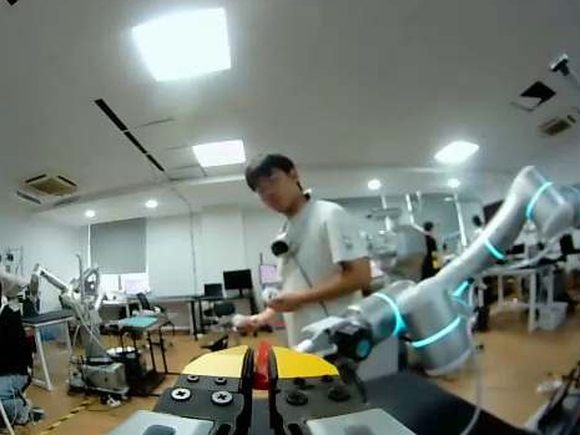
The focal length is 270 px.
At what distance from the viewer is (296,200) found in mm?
1034

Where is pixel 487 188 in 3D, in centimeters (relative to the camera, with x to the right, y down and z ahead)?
(502.0, -81.0, 531.7)

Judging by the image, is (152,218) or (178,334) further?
(152,218)

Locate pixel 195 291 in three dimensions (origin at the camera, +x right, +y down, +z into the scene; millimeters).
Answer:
(-1767, 1378, 4599)

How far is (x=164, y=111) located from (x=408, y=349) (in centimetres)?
309.4

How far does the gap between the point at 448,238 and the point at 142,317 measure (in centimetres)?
561.3

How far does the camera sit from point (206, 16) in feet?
3.726

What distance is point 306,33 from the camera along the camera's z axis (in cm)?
149.4

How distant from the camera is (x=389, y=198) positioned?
5341 millimetres

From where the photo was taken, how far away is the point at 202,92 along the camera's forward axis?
196.6 centimetres

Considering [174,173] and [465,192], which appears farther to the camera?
[465,192]

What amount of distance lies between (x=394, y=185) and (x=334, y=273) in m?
4.634

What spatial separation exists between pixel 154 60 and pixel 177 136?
4.104ft

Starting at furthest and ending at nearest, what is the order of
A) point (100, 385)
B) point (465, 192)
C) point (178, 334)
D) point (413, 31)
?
point (465, 192), point (178, 334), point (100, 385), point (413, 31)

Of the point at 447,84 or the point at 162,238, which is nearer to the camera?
the point at 447,84

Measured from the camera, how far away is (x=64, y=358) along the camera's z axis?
2288mm

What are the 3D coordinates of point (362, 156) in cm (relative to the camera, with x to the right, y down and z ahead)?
(111.9, -94.2, 389.6)

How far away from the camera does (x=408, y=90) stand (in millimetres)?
2215

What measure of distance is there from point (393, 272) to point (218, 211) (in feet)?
11.598

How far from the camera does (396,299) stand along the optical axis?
1.616ft

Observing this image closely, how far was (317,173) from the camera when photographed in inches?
163.59

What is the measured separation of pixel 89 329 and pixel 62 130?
6.619 feet

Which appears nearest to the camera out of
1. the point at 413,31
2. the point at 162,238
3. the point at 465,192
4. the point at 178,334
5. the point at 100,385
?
the point at 413,31
